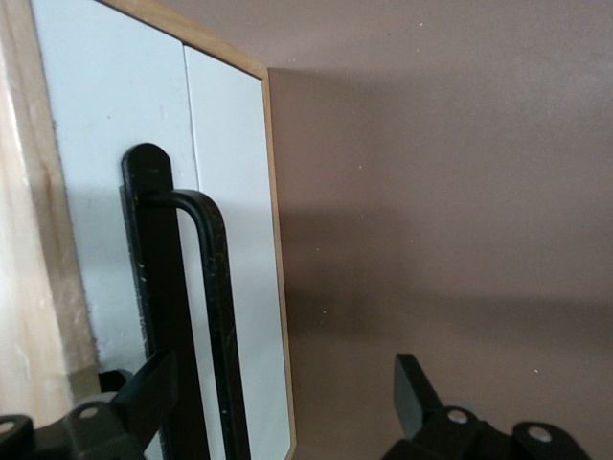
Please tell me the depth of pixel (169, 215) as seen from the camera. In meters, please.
It's about 0.172 m away.
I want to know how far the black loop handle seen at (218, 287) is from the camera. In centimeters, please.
I'd say 16.0 cm.
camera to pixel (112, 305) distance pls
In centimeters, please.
It's 14.7 cm away.
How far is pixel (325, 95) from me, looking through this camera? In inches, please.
Roughly 11.4 in from the viewpoint.
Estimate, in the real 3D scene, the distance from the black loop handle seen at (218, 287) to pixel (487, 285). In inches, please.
~8.3 in
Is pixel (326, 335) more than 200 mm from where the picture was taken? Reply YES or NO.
YES
